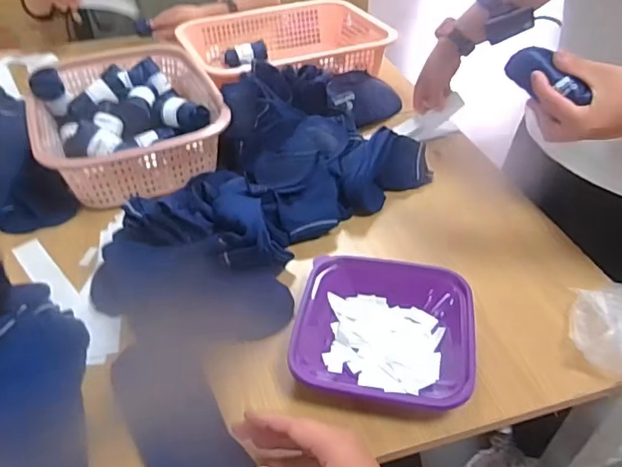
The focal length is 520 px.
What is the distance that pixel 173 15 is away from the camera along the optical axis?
134.6cm

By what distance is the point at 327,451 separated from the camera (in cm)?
39.9

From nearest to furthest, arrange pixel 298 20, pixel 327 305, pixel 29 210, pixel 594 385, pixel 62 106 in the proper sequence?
pixel 594 385 → pixel 327 305 → pixel 29 210 → pixel 62 106 → pixel 298 20

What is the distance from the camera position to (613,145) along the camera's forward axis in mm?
650

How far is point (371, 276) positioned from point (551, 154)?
30.5cm

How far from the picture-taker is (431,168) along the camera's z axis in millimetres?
849

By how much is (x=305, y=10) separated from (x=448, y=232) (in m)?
0.778

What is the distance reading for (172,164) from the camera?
795 millimetres

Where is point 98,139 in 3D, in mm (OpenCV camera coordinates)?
(-330, -146, 804)

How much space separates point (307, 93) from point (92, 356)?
1.756 ft

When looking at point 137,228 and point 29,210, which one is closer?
point 137,228

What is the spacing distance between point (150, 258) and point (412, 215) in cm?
38.2

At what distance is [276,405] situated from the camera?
1.748ft

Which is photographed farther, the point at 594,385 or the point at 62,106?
the point at 62,106

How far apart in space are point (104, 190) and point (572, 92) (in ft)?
2.067

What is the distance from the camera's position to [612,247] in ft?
2.292

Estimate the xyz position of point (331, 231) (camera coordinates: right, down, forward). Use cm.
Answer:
(3.0, -0.3, 75.0)

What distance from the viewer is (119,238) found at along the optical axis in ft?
2.223

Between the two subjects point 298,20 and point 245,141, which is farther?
point 298,20

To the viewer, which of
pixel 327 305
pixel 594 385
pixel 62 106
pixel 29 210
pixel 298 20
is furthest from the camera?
pixel 298 20

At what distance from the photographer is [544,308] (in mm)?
626

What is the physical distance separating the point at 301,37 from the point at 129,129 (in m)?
0.573

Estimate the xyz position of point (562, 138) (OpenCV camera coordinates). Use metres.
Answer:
(0.257, -0.097, 0.529)
